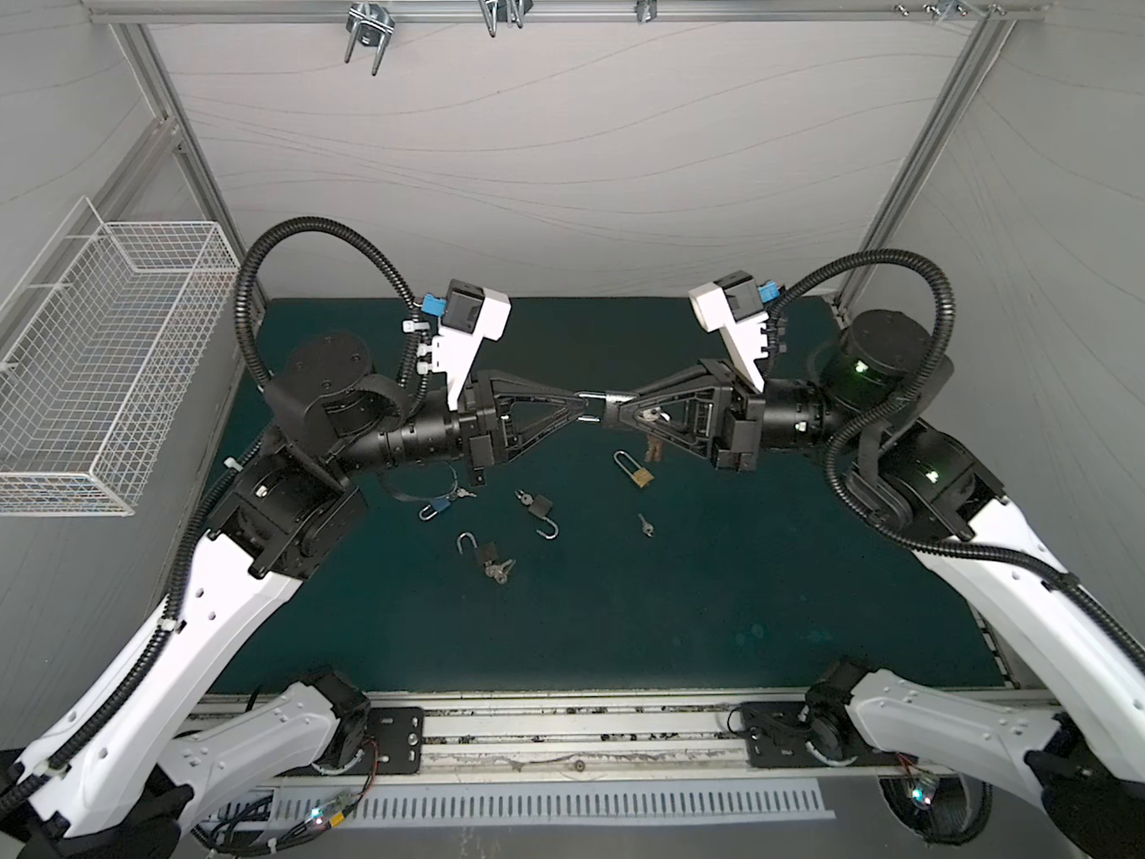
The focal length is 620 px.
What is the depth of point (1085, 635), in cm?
40.6
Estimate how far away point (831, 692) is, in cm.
66.7
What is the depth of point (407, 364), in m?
0.450
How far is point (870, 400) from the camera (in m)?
0.436
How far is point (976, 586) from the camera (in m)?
0.440
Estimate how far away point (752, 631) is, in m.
0.841
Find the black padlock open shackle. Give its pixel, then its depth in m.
(542, 505), 0.950 m
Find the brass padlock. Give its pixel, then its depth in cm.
(641, 477), 97.8 cm
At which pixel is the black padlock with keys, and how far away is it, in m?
(499, 569), 0.885 m
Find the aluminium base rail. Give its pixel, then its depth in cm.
(758, 722), 76.8 cm
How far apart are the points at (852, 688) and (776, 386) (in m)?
0.390
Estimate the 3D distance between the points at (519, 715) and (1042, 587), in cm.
58.9
